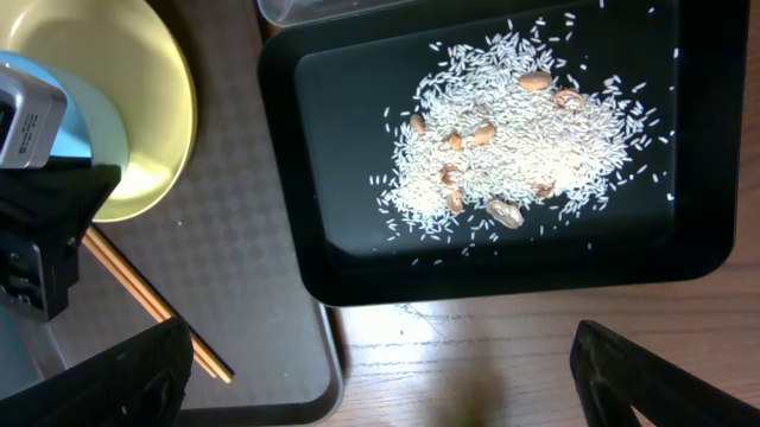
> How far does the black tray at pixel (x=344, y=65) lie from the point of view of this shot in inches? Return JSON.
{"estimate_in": 10.6}
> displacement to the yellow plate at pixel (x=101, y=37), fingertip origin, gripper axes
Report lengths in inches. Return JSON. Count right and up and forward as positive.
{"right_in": -8.2, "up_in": 2.8, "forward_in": 9.6}
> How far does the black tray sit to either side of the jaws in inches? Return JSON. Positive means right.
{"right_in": -0.9}
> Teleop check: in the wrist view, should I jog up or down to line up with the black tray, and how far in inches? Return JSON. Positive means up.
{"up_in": 2.1}
